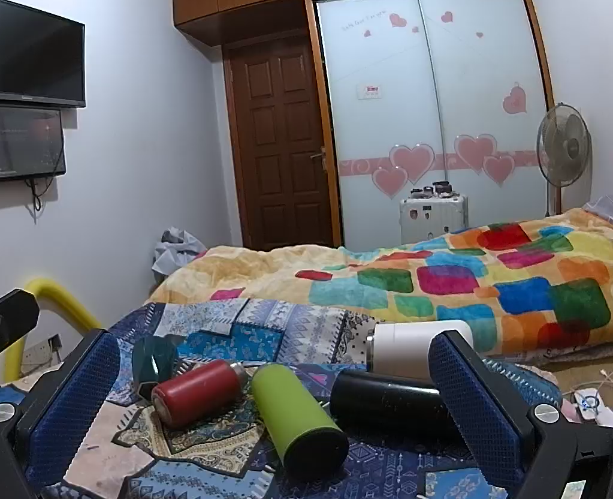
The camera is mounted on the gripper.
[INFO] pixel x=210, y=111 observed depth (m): 2.85
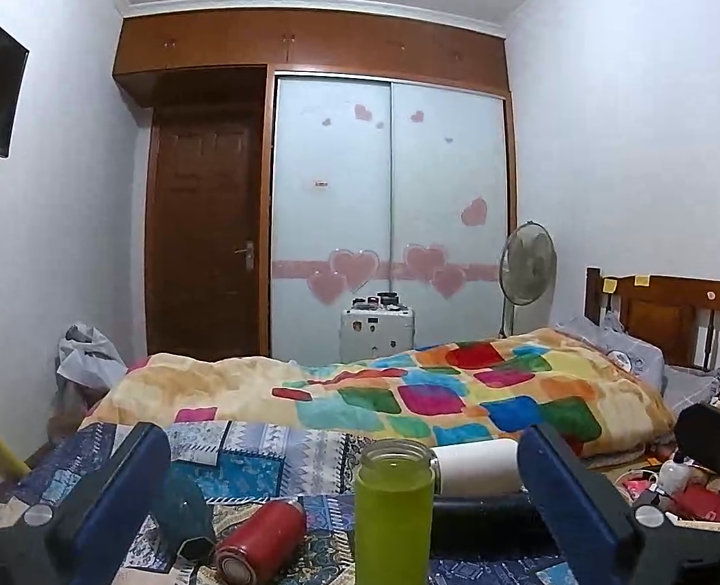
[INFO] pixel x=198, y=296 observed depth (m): 2.84
